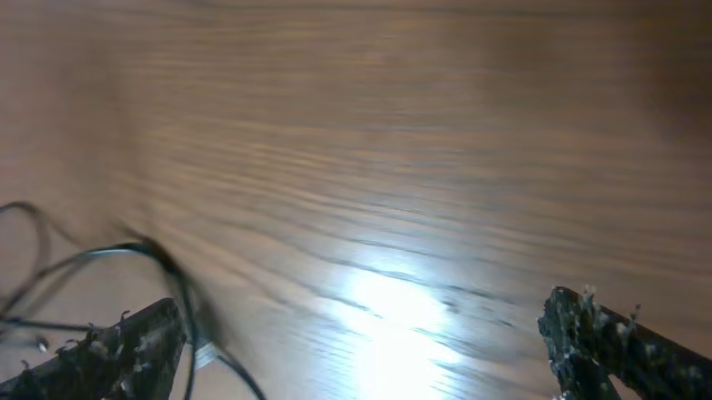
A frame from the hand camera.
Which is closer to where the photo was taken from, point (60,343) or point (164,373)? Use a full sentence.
From the camera's viewpoint, the closer of point (60,343) and point (164,373) is point (164,373).
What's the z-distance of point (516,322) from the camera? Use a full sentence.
Looking through the camera, point (516,322) is about 19 cm away.
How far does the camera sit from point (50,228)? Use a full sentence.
The camera sees point (50,228) at a depth of 37 cm.
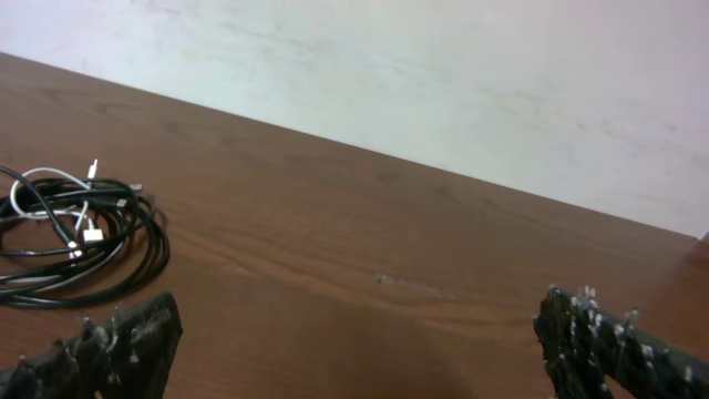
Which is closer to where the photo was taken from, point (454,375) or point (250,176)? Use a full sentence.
From the camera's viewpoint, the closer of point (454,375) and point (250,176) is point (454,375).
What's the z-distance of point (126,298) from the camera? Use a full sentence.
Looking through the camera, point (126,298) is about 28 cm away.
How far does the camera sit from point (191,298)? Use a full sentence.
The camera sees point (191,298) at a depth of 29 cm.
